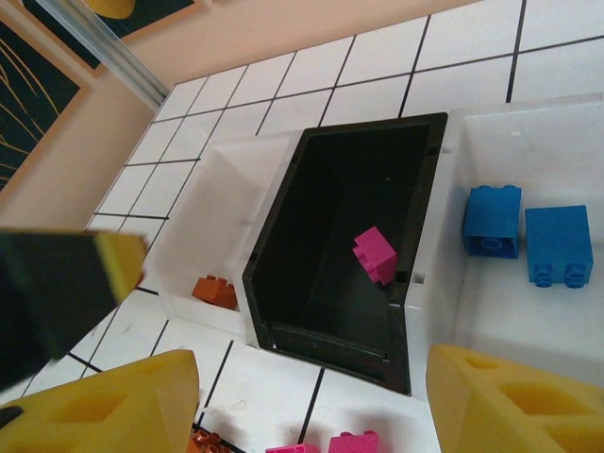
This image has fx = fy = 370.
[request] Turning the image 90 degrees counterclockwise, in which half would the blue brick seen at (559, 243) land, bottom or top? Return JSON.
[reply] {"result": "top"}
[request] If only the right half of the picture were kept, would the part of the white bin seen at (200, 243) be cropped out? Return JSON.
[reply] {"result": "yes"}
[request] With the camera turned upside down around its lens axis, which side of the magenta brick seen at (374, 252) would the blue brick seen at (559, 243) be on, right or left? Return JSON.
[reply] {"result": "left"}
[request] Taking max over x of the image's centre point and the white bin seen at (200, 243), which would be picked, the object or the centre? Return JSON.
[reply] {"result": "the centre"}
